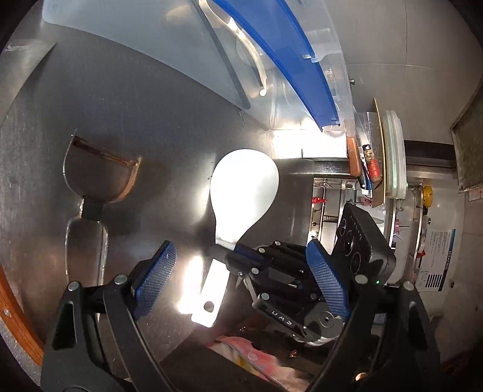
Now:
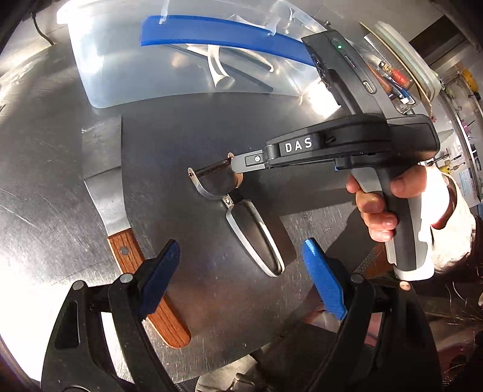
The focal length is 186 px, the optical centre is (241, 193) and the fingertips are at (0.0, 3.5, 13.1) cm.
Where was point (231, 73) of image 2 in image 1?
[222, 64]
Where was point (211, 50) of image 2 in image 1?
[226, 26]
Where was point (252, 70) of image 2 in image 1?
[244, 75]
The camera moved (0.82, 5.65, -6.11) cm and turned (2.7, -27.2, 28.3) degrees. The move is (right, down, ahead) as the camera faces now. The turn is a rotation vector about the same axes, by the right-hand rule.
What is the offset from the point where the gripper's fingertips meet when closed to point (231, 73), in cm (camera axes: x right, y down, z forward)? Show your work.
In image 1: (222, 64)
Lens distortion: too large to triangulate
Depth by eye: about 22.4 cm
Right of the camera: about -1.4 cm
Down from the camera: about -17.0 cm
Offset = (right, down, depth) - fingertips = (-1.4, -17.0, 22.4) - (0.0, 3.5, 13.1) = (-1.4, -20.5, 9.3) cm
Between the fingers? no
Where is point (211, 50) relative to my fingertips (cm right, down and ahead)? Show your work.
In image 1: (226, 26)
Lens distortion: too large to triangulate
Depth by eye: about 16.4 cm
Right of the camera: about -3.5 cm
Down from the camera: about -16.4 cm
Offset = (right, down, depth) - fingertips = (-3.5, -16.4, 16.4) - (0.0, 3.5, 13.1) = (-3.5, -19.9, 3.3) cm
Between the fingers? no
